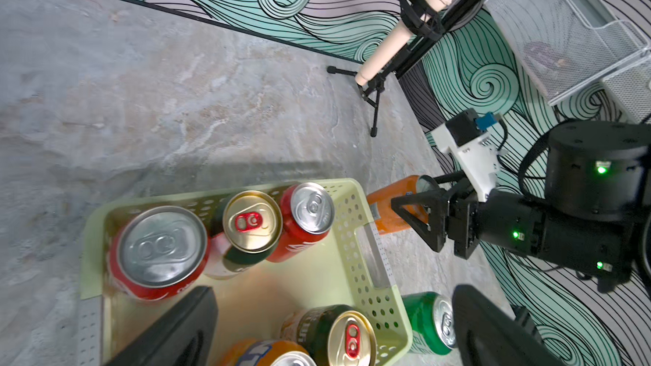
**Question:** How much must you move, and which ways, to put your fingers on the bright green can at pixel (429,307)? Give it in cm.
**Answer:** 11.9 centimetres right, 20.2 centimetres down, 13.1 centimetres forward

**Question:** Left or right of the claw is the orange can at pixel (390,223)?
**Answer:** right

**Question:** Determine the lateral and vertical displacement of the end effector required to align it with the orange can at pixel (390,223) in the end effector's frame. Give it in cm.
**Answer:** 8.5 centimetres right, 15.9 centimetres down

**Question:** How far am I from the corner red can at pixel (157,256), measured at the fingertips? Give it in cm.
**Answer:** 14.7 centimetres

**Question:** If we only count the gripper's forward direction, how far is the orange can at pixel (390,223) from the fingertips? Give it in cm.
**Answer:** 22.5 centimetres

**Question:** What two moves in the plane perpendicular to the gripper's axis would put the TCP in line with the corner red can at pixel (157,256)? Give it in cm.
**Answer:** 12.3 centimetres left, 4.8 centimetres down

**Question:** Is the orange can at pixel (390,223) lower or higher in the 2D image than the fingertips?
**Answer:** higher

